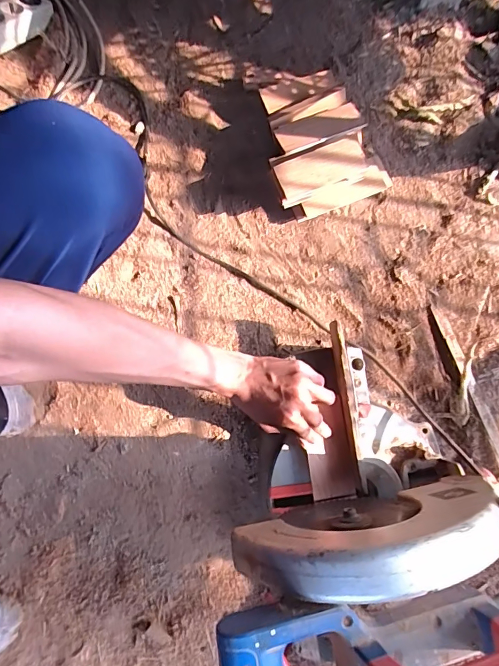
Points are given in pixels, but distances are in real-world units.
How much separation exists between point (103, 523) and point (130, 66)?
0.73 m

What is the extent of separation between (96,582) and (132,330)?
15.51 inches

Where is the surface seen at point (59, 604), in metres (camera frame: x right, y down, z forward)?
(-0.244, 0.348, 0.513)

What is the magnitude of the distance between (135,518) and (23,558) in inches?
5.93

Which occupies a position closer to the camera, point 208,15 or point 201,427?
point 201,427

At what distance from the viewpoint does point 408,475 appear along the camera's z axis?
51.3 centimetres

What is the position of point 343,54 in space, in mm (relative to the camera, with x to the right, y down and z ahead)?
(163, -481, 690)

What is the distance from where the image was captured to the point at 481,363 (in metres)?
0.58

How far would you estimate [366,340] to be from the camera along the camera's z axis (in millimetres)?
591

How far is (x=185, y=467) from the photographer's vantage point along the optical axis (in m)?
0.55

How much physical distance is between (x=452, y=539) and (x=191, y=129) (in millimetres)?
658

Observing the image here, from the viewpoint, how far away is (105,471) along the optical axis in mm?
543

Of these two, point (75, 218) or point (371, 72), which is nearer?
point (75, 218)

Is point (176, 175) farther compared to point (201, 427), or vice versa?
point (176, 175)

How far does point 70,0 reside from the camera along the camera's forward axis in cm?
68.8

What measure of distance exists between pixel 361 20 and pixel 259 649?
0.90m

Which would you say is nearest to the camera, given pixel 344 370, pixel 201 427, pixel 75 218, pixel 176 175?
pixel 75 218

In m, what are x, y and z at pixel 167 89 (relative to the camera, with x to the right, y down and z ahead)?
(-0.140, -0.416, 0.683)

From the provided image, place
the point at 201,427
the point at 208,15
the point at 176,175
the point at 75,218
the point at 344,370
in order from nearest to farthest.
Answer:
1. the point at 75,218
2. the point at 344,370
3. the point at 201,427
4. the point at 176,175
5. the point at 208,15

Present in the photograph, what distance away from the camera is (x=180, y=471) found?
21.65 inches

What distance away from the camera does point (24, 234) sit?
26.3 centimetres

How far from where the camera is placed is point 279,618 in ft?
0.97

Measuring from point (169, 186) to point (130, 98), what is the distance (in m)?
0.18
